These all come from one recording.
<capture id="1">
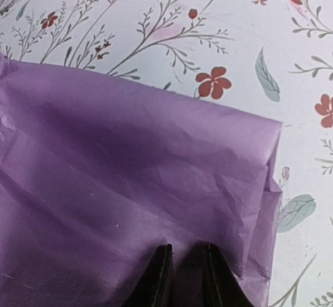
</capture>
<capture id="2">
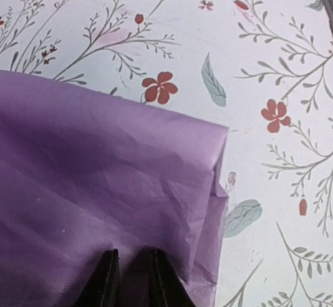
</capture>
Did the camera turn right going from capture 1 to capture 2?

yes

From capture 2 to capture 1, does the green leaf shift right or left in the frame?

right

